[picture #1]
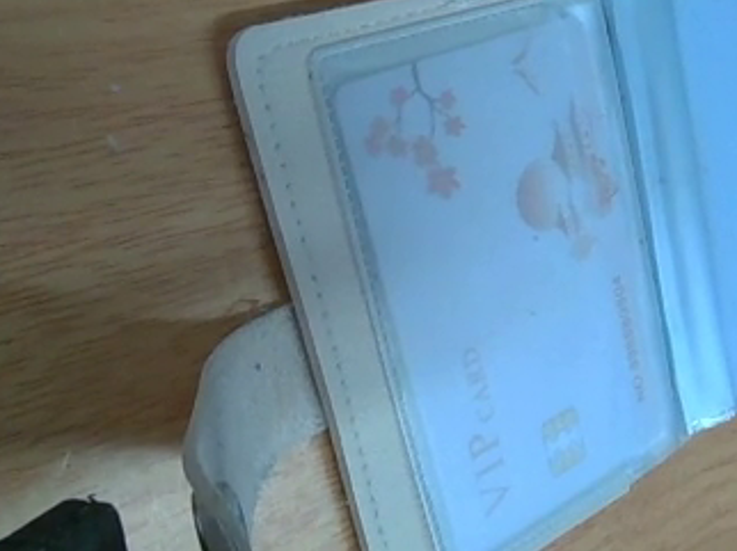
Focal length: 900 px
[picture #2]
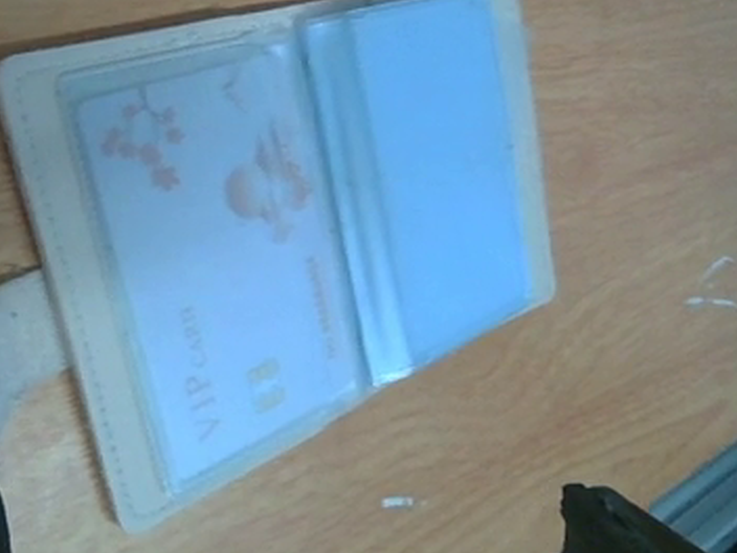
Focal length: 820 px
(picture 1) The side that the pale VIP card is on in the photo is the right.
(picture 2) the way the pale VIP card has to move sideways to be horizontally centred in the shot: right.
